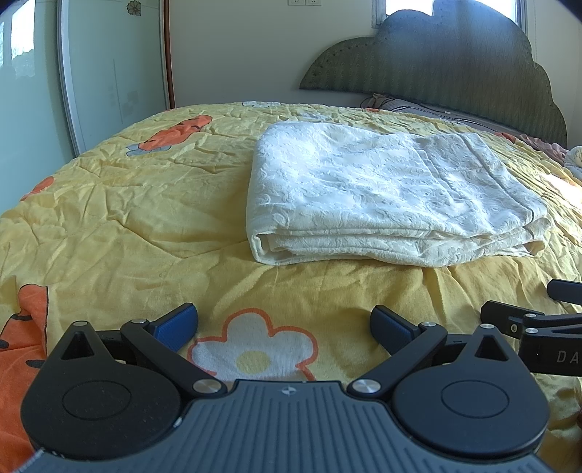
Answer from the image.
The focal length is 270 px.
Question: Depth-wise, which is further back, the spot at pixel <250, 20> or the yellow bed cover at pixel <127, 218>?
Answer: The spot at pixel <250, 20>

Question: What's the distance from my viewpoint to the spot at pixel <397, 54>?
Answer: Approximately 111.1cm

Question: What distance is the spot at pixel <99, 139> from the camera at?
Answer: Approximately 81.1cm

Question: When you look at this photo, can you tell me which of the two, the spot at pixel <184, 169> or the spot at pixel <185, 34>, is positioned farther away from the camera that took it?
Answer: The spot at pixel <185, 34>

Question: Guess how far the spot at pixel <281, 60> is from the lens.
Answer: Approximately 121.6cm

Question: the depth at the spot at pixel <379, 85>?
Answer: Approximately 123.7cm

